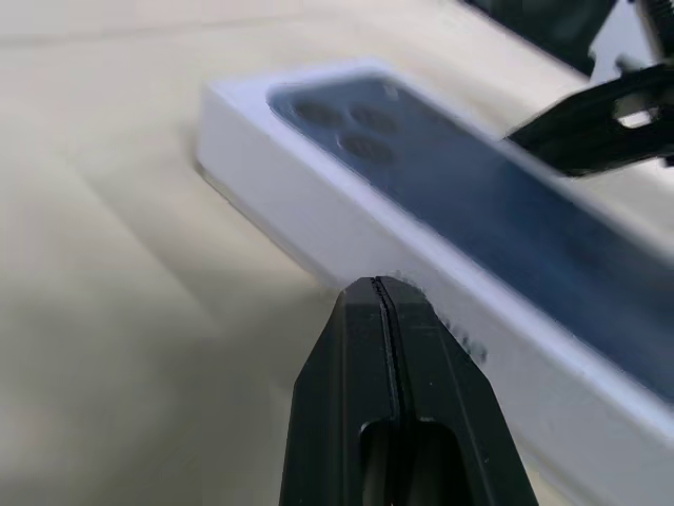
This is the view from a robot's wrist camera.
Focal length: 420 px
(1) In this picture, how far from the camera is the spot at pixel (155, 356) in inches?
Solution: 3.7
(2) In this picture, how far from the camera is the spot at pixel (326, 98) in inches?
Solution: 5.0
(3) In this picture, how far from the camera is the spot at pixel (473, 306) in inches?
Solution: 3.5
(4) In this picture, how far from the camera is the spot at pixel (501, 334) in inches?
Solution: 3.5
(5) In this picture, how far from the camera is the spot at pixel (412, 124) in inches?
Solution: 5.4
